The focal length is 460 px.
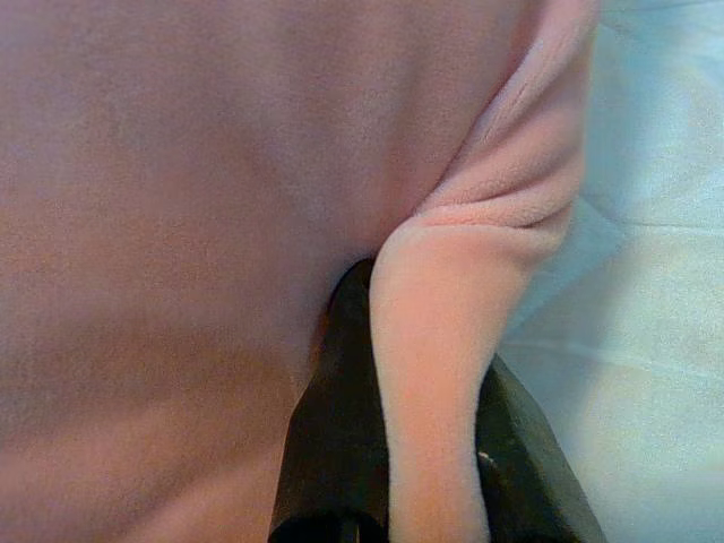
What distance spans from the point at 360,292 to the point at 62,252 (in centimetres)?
4.3

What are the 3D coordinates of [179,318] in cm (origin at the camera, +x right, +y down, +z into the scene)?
(-2.8, 0.8, 7.2)

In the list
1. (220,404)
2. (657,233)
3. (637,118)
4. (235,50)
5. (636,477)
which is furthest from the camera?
(637,118)

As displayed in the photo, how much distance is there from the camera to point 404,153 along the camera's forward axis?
0.254 feet

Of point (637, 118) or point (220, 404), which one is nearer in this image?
point (220, 404)

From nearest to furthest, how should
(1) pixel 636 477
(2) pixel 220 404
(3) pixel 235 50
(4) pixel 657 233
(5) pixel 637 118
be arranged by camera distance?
(3) pixel 235 50 → (2) pixel 220 404 → (1) pixel 636 477 → (4) pixel 657 233 → (5) pixel 637 118

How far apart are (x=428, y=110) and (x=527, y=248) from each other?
1.12 inches

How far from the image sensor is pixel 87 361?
0.068m

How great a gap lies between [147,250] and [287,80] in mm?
31

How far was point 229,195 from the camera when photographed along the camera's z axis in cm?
6.9

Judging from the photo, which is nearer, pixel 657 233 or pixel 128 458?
pixel 128 458

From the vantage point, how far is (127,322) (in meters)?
0.068

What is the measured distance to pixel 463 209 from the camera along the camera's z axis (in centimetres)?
7.8

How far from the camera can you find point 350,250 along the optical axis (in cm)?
8.7

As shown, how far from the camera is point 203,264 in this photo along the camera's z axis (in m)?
0.070

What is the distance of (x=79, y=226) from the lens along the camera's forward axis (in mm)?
62

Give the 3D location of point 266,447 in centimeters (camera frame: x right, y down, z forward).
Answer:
(-1.8, 3.4, 8.9)

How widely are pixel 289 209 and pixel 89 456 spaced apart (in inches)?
1.97

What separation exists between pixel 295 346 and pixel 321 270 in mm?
16

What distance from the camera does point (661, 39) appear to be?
18.2cm

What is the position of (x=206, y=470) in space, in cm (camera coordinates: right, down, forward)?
(-2.8, 3.6, 8.3)

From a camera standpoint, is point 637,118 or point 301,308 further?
point 637,118

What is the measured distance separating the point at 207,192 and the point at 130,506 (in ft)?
0.177
